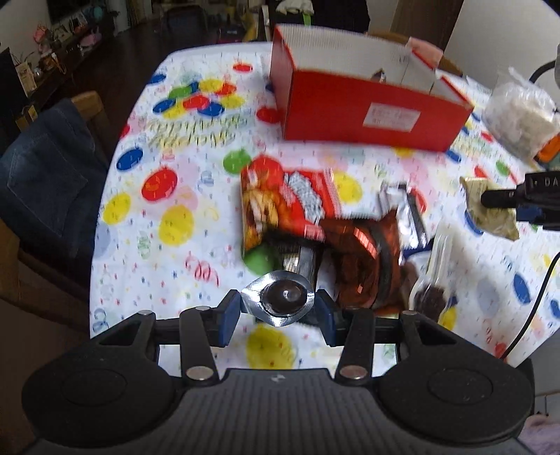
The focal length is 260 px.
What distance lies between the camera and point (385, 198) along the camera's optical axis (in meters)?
0.279

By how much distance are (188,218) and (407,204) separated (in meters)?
0.242

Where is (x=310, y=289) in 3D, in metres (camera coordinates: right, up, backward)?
(0.020, -0.033, -0.154)

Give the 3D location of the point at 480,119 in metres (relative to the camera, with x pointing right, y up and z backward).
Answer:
(0.522, 0.292, -0.475)

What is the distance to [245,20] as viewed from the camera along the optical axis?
1.849 m

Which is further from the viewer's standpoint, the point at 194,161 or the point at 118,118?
the point at 118,118

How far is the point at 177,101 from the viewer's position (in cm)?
37.1

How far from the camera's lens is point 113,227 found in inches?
9.81

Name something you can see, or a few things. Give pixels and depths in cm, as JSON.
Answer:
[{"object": "shiny brown wrapper", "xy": [361, 256], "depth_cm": 20.0}, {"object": "silvery foil wrapper", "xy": [280, 301], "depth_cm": 15.2}, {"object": "red chip bag", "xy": [280, 207], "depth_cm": 23.9}]

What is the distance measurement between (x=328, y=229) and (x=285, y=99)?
185mm

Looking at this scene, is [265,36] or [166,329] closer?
[166,329]

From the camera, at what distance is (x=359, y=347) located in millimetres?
73

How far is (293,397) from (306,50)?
50.3 centimetres

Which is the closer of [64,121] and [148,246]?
[148,246]

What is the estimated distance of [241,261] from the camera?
0.799 ft

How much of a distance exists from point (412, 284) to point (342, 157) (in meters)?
0.188

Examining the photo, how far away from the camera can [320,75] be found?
0.803ft

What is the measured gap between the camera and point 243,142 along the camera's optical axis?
0.321 m
